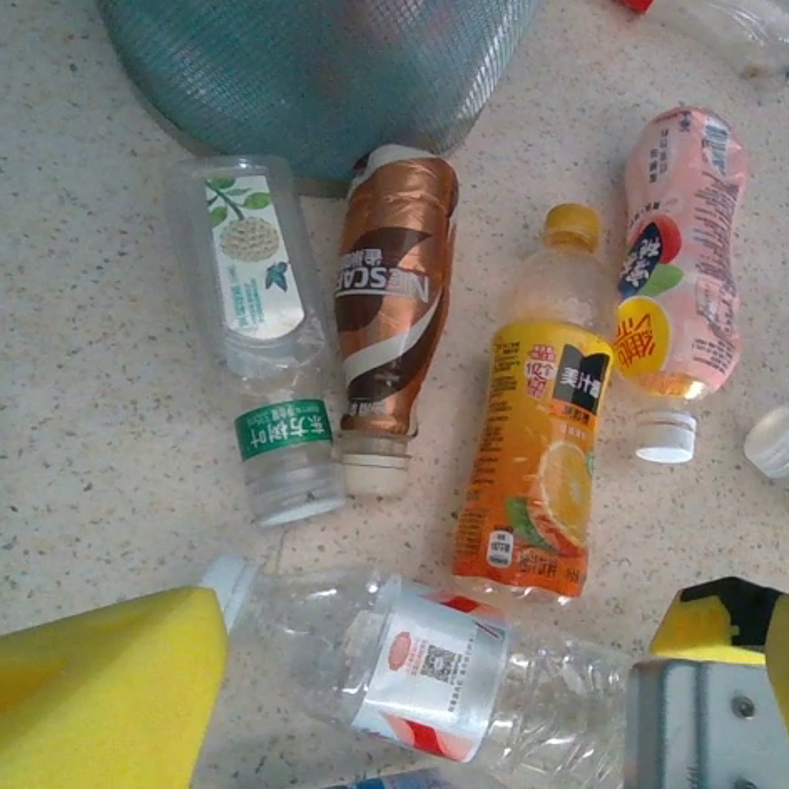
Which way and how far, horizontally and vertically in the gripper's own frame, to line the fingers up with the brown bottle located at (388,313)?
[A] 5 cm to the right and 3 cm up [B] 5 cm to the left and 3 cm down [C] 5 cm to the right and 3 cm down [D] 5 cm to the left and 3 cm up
[B]
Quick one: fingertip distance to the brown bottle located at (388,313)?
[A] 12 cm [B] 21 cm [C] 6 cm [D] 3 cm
[B]
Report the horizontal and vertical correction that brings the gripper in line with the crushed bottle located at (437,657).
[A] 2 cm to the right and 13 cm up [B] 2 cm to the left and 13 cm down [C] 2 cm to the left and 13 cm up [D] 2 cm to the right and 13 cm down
[B]
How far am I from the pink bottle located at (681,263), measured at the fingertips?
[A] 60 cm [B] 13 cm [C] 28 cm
[C]
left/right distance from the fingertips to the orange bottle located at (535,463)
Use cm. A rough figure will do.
2 cm to the right.
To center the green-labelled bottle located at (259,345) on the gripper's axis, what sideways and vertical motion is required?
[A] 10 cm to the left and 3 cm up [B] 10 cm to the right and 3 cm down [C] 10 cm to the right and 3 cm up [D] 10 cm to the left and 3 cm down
[D]
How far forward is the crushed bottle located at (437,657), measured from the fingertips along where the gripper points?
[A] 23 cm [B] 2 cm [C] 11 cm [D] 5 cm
[C]
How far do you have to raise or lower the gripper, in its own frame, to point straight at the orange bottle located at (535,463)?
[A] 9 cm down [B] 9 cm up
[A]
